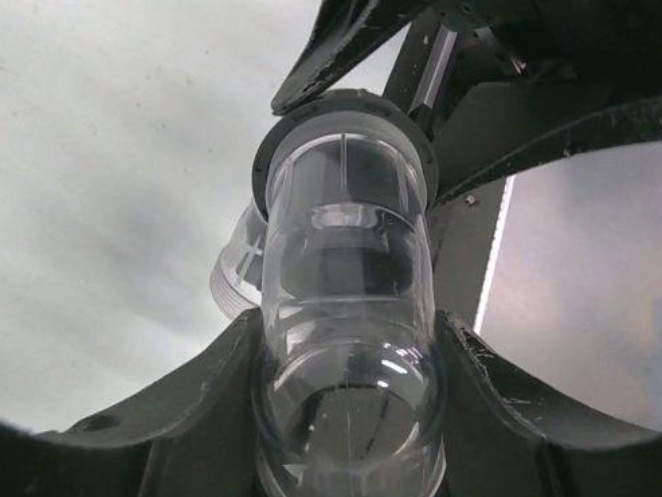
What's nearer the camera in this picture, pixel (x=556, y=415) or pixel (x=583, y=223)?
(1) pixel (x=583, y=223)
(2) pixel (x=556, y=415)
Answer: (2) pixel (x=556, y=415)
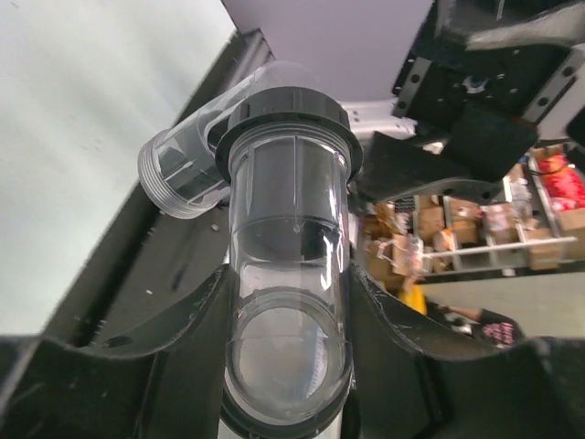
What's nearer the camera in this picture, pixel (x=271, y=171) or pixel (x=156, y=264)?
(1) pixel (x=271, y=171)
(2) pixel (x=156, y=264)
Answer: (1) pixel (x=271, y=171)
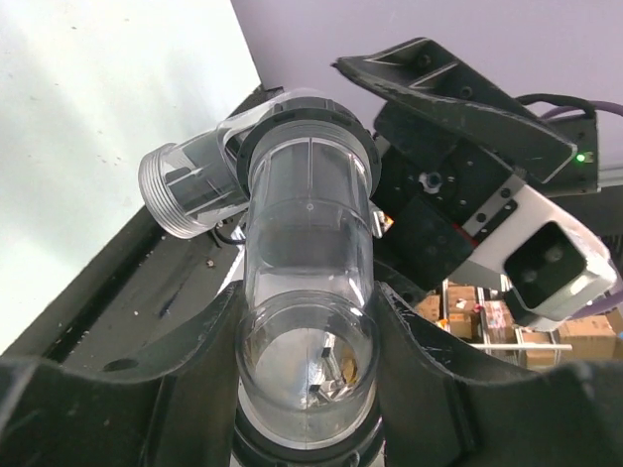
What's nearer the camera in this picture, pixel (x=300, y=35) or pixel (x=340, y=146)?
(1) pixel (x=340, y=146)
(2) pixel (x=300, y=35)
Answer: (1) pixel (x=340, y=146)
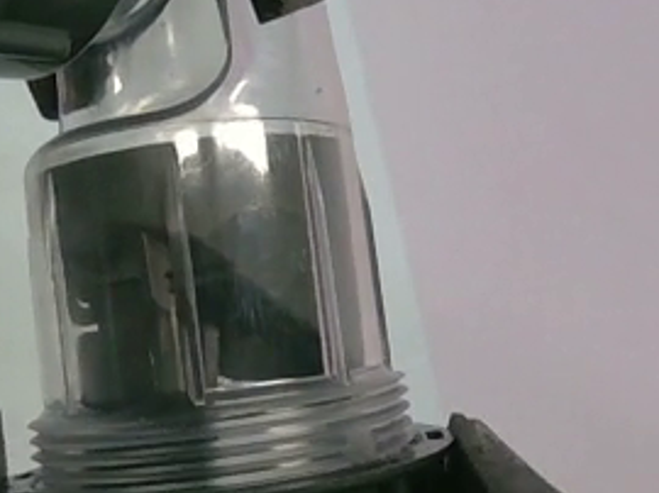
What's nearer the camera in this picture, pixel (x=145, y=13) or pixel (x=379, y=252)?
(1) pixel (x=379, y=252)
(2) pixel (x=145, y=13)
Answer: (2) pixel (x=145, y=13)
